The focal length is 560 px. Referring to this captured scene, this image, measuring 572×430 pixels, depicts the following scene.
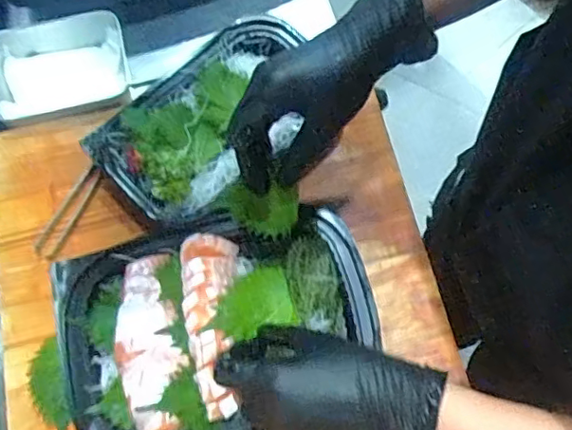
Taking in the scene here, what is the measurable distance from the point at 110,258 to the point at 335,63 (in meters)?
0.247

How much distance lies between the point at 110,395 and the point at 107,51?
0.360m

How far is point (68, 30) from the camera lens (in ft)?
1.918

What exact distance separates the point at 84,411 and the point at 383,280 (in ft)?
0.875

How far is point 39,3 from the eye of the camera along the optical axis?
0.578 m

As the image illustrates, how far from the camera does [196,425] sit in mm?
429

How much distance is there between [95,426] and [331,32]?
34.5cm

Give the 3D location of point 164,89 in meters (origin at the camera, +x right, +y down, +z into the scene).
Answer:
(-0.113, -0.117, 0.532)

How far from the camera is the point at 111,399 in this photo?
451mm

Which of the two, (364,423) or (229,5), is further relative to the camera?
(229,5)

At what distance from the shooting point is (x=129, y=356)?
0.445m

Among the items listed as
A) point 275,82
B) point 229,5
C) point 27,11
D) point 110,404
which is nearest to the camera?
point 275,82

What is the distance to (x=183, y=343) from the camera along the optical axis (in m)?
0.458

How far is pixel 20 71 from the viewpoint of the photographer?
1.957 ft

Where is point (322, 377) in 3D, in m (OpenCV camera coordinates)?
(0.025, 0.110, 0.378)

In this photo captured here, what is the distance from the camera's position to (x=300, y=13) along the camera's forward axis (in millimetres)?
675

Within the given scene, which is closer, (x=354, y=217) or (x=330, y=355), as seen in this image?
(x=330, y=355)

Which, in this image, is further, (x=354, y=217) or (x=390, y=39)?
(x=354, y=217)

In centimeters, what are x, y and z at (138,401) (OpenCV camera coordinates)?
(-11.3, 14.3, 43.3)

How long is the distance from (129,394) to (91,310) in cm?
8.1

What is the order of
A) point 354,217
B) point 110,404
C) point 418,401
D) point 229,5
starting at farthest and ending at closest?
point 229,5
point 354,217
point 110,404
point 418,401

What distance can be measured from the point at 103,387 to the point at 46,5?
388 millimetres

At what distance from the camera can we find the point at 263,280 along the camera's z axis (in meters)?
0.475
